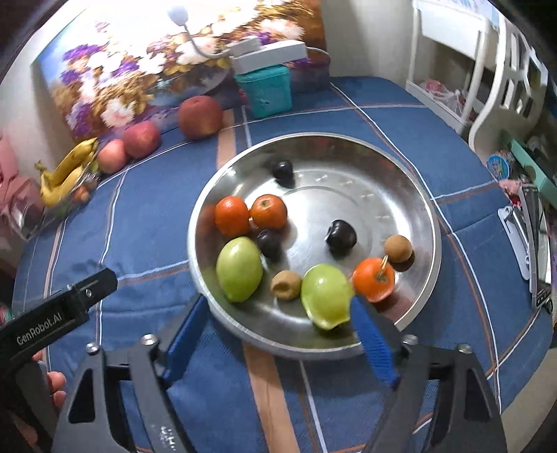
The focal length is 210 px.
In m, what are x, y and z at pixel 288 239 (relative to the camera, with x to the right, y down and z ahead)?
(0.011, 0.000, 0.210)

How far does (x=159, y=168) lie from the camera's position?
0.969 feet

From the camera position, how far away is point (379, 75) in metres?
0.394

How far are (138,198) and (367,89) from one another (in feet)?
1.643

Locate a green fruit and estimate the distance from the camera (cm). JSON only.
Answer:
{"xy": [325, 296], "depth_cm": 14.5}

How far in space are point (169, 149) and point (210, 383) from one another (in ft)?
1.182

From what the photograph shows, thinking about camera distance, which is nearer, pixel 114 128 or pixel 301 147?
pixel 301 147

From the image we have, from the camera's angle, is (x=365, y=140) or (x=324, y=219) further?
(x=365, y=140)

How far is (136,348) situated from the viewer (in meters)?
0.057

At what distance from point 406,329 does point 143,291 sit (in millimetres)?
269

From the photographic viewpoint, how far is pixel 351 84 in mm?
372

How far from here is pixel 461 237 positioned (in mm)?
179

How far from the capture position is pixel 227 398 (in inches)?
5.61

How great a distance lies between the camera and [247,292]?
16.5cm

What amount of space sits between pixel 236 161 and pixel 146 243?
0.151m

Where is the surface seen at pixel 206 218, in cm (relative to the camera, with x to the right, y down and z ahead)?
(-7.1, -2.1, 20.6)

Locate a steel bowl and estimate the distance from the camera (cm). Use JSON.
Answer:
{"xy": [400, 194], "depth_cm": 19.8}

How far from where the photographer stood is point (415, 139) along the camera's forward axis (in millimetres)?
261

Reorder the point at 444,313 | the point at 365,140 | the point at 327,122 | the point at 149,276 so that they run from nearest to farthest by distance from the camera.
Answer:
the point at 444,313, the point at 149,276, the point at 365,140, the point at 327,122
